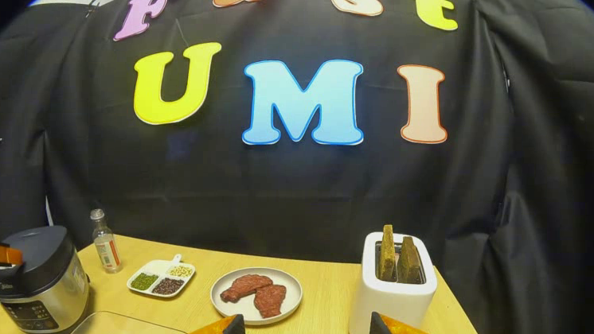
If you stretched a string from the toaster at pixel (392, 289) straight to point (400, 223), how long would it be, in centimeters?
49.8
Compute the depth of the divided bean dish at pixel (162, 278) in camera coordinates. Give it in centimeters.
51.1
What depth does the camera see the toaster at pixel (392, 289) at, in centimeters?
30.7
